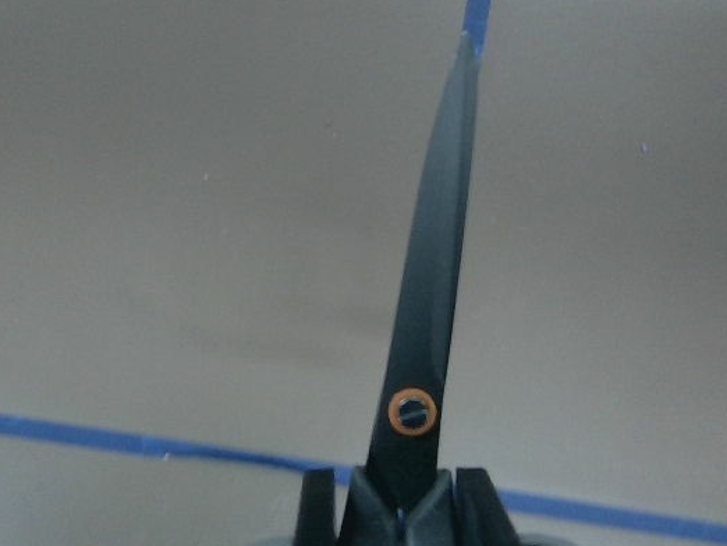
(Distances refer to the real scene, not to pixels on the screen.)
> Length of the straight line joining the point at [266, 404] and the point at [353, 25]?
6.7 inches
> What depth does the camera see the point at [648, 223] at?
11.1 inches
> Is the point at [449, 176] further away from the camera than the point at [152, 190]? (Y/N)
N
